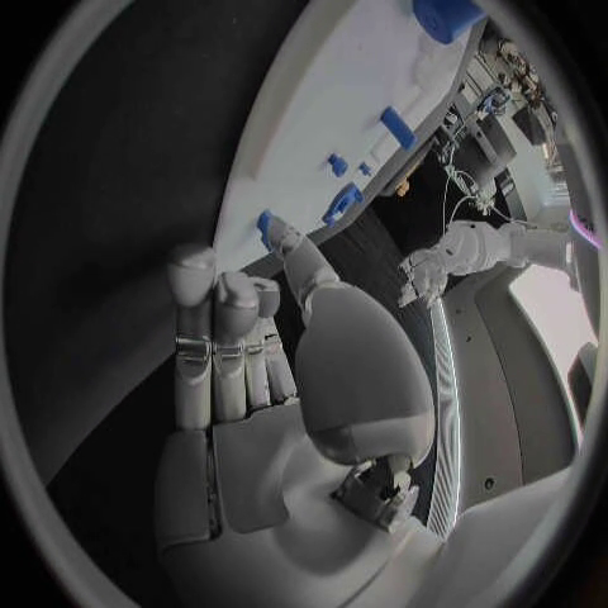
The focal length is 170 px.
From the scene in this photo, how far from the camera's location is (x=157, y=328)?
138mm

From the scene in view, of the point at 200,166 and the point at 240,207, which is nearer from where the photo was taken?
the point at 200,166

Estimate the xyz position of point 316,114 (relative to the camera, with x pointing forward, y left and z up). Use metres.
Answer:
(0.071, -0.009, 0.082)

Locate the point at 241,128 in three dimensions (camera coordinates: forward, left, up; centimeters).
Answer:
(7.0, 3.1, 7.5)

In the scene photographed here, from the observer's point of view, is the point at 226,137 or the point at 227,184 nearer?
the point at 226,137

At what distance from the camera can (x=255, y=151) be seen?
0.243 ft

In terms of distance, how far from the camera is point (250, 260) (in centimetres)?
20.1

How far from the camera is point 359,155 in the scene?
180mm

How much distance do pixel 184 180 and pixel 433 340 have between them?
7.774 ft

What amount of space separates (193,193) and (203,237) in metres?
0.038

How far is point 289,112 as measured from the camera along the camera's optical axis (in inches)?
2.45

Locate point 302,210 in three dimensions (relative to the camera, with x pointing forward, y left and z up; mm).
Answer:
(204, -4, 94)

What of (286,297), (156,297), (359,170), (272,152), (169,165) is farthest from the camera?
(286,297)

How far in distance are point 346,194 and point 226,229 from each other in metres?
0.209

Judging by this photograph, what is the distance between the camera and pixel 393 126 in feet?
0.351

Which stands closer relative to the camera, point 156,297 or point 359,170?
point 156,297

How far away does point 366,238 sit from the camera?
5.194ft

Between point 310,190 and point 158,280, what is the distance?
16.3 centimetres

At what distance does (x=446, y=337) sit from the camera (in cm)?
159.8

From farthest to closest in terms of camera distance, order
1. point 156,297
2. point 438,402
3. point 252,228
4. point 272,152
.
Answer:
point 438,402 → point 252,228 → point 156,297 → point 272,152

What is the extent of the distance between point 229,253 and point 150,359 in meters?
0.154

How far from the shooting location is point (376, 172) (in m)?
0.352
